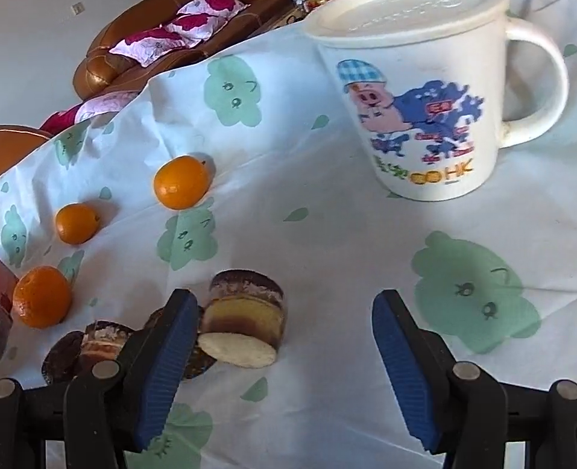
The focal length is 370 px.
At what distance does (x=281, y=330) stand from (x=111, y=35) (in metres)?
2.83

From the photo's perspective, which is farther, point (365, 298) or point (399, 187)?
point (399, 187)

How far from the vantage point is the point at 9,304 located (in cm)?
25.5

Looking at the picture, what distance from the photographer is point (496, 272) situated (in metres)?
0.14

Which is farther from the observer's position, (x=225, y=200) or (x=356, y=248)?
(x=225, y=200)

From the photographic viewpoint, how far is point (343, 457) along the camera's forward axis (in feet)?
0.38

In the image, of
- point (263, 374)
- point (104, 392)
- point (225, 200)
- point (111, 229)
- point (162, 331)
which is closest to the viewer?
point (104, 392)

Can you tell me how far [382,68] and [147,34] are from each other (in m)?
2.56

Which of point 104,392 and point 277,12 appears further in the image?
point 277,12

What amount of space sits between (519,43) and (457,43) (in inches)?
4.25

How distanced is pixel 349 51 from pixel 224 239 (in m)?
0.13

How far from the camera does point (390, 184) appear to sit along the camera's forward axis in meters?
0.19

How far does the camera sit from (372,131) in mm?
164

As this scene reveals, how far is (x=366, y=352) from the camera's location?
141 mm

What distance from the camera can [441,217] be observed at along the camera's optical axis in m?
0.17

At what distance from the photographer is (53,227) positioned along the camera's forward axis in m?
0.31

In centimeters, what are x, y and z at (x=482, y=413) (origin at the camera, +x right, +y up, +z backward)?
(3.9, -3.7, -6.2)

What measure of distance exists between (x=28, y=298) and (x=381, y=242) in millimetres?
226

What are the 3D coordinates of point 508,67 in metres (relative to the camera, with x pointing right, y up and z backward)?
(0.138, 0.100, -0.182)

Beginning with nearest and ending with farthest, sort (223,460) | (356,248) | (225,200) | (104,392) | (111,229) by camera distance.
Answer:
(104,392) → (223,460) → (356,248) → (225,200) → (111,229)

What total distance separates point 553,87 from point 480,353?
13.1 centimetres

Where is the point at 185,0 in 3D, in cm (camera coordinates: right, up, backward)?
(-87.1, 195.1, -257.3)

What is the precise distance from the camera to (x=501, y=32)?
0.12 meters
